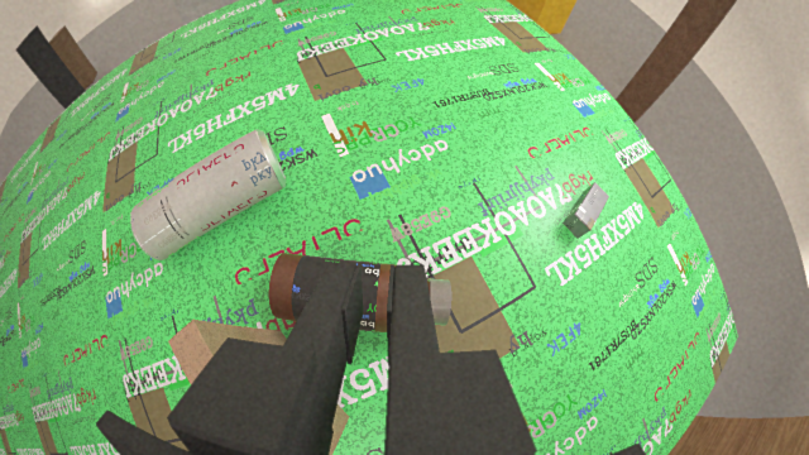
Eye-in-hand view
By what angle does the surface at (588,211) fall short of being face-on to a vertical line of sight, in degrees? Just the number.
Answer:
0
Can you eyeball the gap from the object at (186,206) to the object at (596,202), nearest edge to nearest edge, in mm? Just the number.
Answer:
236
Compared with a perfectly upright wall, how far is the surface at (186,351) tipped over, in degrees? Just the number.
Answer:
90
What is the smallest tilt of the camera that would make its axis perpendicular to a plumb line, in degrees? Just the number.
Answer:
69
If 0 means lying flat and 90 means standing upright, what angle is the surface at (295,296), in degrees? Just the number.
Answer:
21
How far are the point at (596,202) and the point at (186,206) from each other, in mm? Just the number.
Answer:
333
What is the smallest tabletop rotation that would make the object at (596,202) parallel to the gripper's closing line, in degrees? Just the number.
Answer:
45
